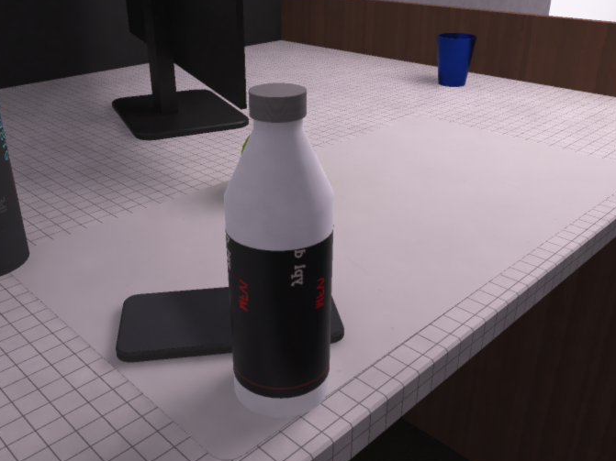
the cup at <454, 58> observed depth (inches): 43
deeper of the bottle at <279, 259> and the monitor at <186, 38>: monitor
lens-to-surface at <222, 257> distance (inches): 22
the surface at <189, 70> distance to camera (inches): 33
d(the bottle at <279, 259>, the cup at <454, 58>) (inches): 34
